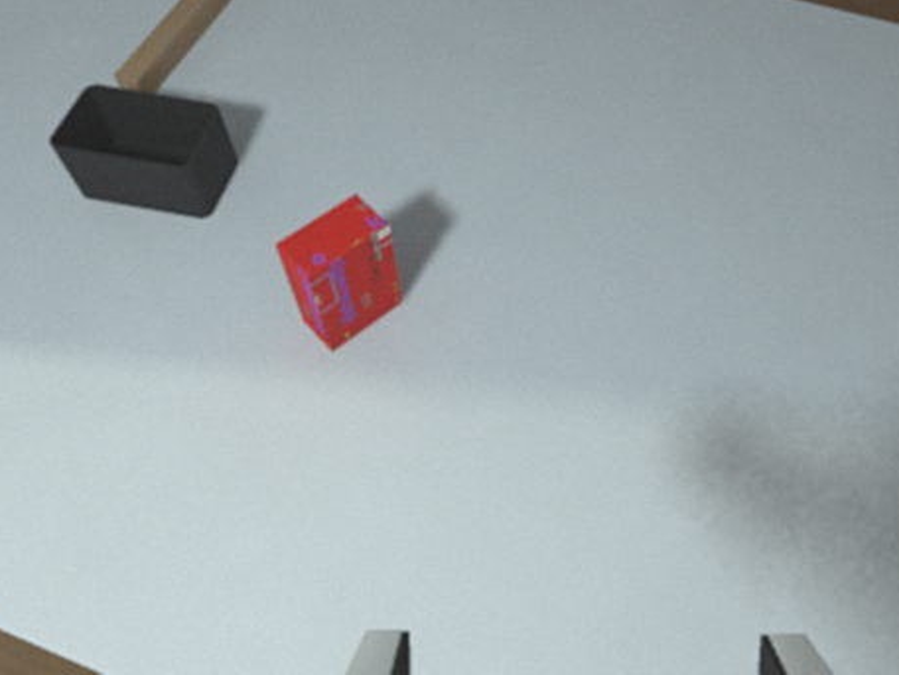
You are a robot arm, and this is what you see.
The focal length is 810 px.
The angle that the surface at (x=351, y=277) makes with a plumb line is 0 deg.
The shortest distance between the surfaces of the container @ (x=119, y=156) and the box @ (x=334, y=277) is 3.6 inches.
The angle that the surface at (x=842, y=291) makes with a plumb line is 90 deg.
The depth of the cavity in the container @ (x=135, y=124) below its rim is 1.5 inches.
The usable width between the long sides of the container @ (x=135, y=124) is 1.8 inches.
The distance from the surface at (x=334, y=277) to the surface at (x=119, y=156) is 5.9 inches.
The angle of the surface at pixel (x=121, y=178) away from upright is 0 deg.
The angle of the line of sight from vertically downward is 31 deg.
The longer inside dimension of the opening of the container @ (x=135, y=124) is 3.0 inches.
